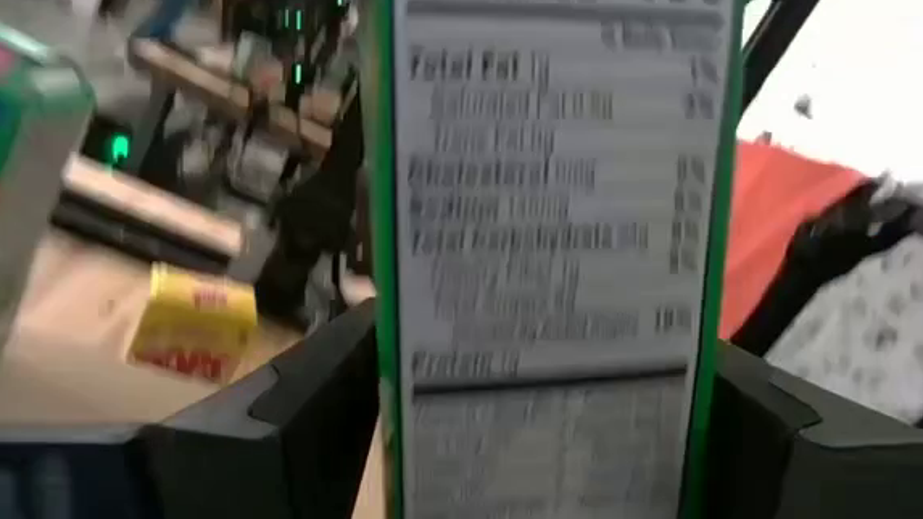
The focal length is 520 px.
Input: Please say distance from gripper finger tip until the glossy yellow box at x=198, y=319. Report lengths in cm. Just the number.
Output: 30.9
